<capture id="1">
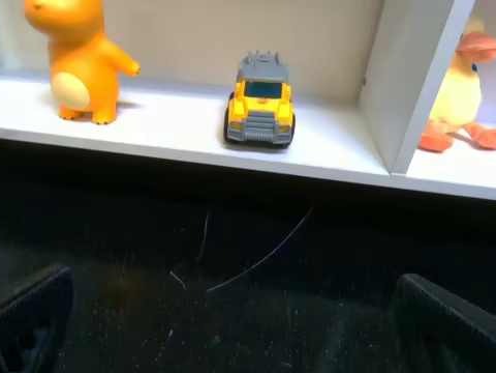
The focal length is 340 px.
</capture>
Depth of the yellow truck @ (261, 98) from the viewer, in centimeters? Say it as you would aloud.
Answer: Twenty-nine centimetres.
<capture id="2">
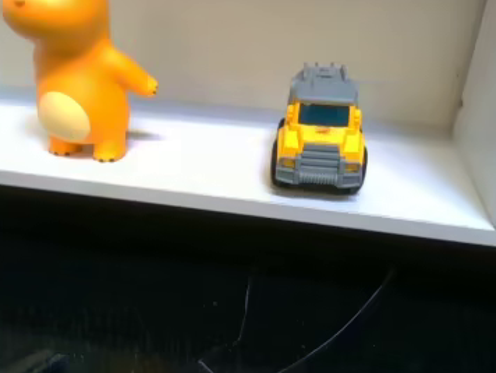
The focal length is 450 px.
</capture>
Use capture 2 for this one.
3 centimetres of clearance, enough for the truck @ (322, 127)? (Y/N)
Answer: N.
